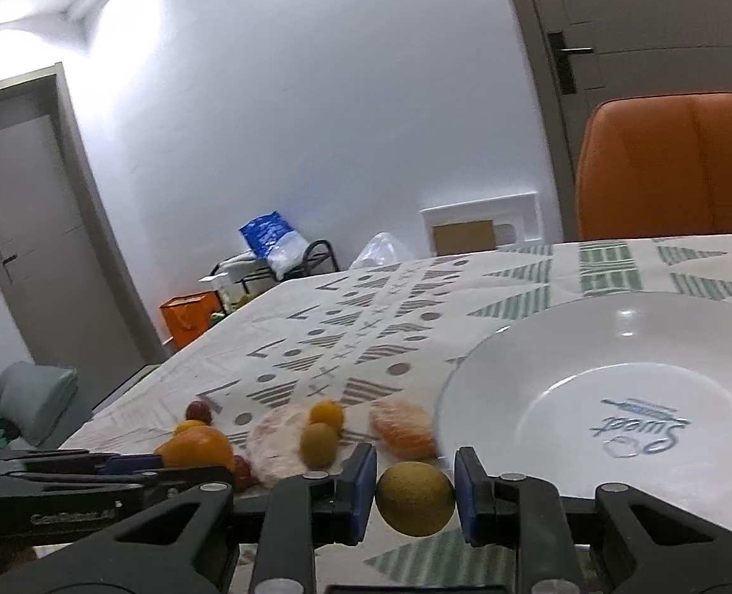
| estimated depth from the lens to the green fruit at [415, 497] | 0.11 metres |
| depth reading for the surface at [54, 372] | 1.46 metres |
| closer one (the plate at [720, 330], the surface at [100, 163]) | The plate at [720, 330] |
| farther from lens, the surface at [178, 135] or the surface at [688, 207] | The surface at [178, 135] |
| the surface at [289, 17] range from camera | 1.72 metres |
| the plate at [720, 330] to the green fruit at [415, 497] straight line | 0.23 metres |
